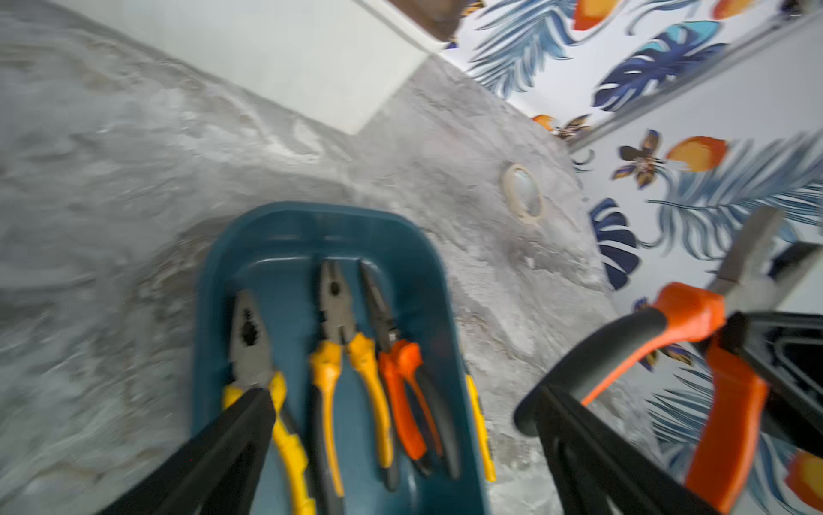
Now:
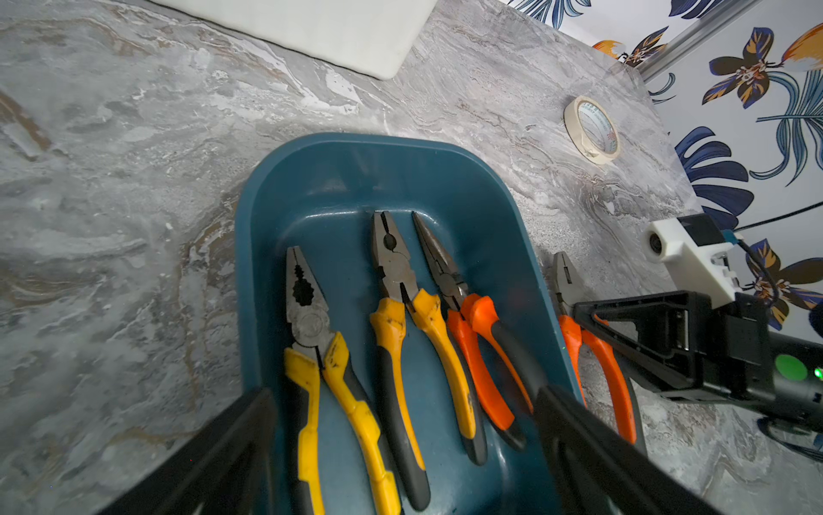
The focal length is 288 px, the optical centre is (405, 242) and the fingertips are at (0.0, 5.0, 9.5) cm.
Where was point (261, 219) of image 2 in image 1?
[222, 268]
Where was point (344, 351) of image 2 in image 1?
[282, 388]
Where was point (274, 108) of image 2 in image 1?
[241, 152]
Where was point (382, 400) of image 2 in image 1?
[311, 435]
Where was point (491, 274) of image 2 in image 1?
[420, 322]
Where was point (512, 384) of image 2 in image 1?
[425, 422]
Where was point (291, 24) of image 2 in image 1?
[268, 78]
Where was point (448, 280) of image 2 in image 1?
[383, 326]
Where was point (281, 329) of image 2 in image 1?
[224, 367]
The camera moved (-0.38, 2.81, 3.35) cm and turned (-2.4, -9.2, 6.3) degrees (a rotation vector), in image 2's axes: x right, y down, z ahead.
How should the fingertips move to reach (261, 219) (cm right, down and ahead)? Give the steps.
Same point in image 1: (222, 268)
Lens distortion: small
Without the rotation = (222, 268) rotated by (2.4, 9.2, -6.3) degrees = (285, 270)
Shift in y = 270 - 219 = 51 px
Pixels from centre = 270 - 242 = 28 px
Depth = (focal length * move down - pixels from centre * move ahead) / shift = (288 * 2.81 - 28 * 3.35) / 51 = (809.28 - 93.8) / 51 = 715.48 / 51 = 14.0 cm
Right of the camera = (x - centre x) * depth / focal length = (261 - 405) * 14.0 / 288 = -7.0 cm
Down from the camera = (y - centre y) * depth / focal length = (219 - 242) * 14.0 / 288 = -1.1 cm
Offset = (right, down, depth) - fingertips = (-7.0, -1.1, 14.0) - (0.0, 5.0, 9.5) = (-7.0, -6.1, 4.5) cm
Would the fingertips close on that exact spot? no
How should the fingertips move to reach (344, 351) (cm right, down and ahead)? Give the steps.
Same point in image 1: (282, 388)
Lens distortion: small, but non-square pixels can throw off triangulation
Depth ≈ 16.3 cm
Right of the camera ≈ -3.5 cm
Down from the camera ≈ 5.8 cm
Offset = (right, down, depth) - fingertips = (-3.5, 5.8, 16.3) - (0.0, 5.0, 9.5) = (-3.5, 0.8, 6.8) cm
Would the fingertips close on that exact spot? no
